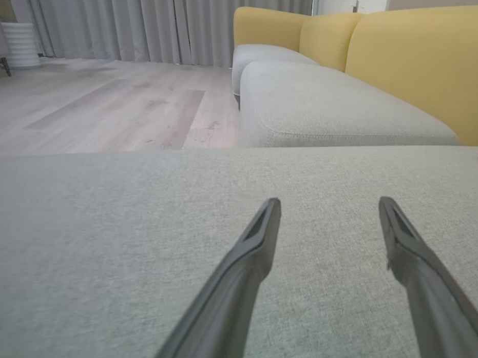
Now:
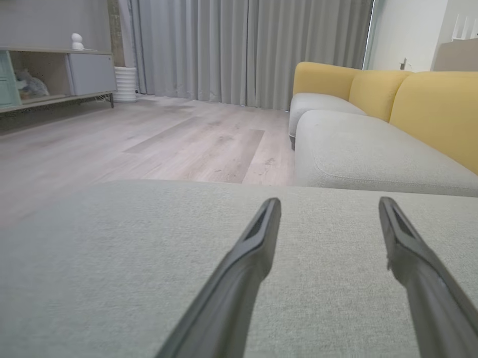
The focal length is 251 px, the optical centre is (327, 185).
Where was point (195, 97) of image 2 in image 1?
[117, 57]
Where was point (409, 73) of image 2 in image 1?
[363, 15]
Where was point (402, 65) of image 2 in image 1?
[354, 8]
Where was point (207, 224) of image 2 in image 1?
[63, 221]
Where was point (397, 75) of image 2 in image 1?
[349, 18]
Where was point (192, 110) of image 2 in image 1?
[114, 72]
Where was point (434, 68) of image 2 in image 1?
[389, 8]
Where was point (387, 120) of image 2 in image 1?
[343, 69]
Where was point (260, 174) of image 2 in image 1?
[202, 140]
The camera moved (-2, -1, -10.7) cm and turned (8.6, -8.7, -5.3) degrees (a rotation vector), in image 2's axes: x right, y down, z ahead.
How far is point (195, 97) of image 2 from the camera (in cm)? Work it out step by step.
In image 1: (117, 57)
Lens distortion: too large to triangulate
Estimated depth ~ 332.5 cm
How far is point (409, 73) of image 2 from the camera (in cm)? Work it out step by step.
In image 1: (363, 15)
Lens distortion: small
With the camera's turn undone = (363, 15) rotated by (-8.6, 8.7, 5.3) degrees = (412, 66)
Disparity in y = 66 - 73 = -7 px, too small to triangulate
Estimated depth ~ 162.6 cm
